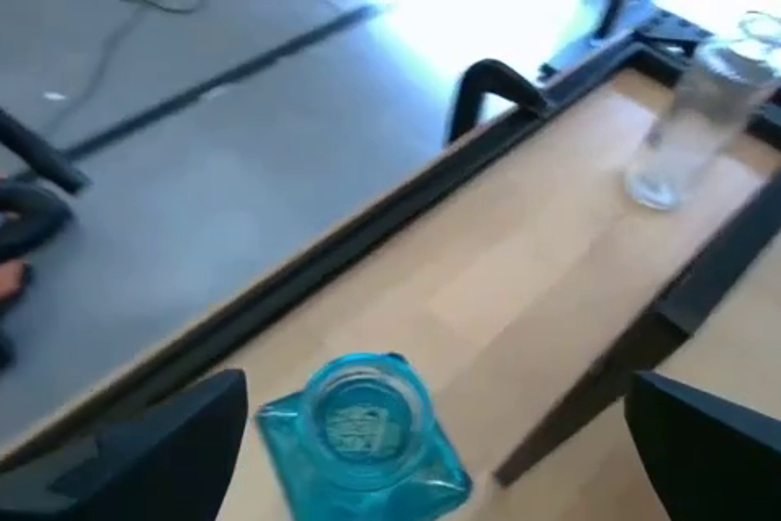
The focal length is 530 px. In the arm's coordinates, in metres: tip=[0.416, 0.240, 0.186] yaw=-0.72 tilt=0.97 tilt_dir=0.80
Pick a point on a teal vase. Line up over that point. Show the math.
Teal vase: at (361, 454)
Where the gripper would land: (395, 511)
Gap right in the image ~ -0.013 m
Gap up in the image ~ 0.013 m
Image right, in the arm's axes = (cos(yaw), sin(yaw)) = (cos(-0.72), sin(-0.72)) = (0.752, -0.659)
Image up, in the arm's axes = (-sin(yaw), cos(yaw)) = (0.659, 0.752)
Move = gap right * image right + gap up * image up = -0.013 * (0.752, -0.659) + 0.013 * (0.659, 0.752) = (-0.001, 0.018) m
Target = tip + move = (0.416, 0.240) + (-0.001, 0.018) = (0.415, 0.258) m
Length of the move = sqrt((-0.001)**2 + 0.018**2) = 0.018 m
Already lined up (within 0.02 m)? 0.018 < 0.02, so yes
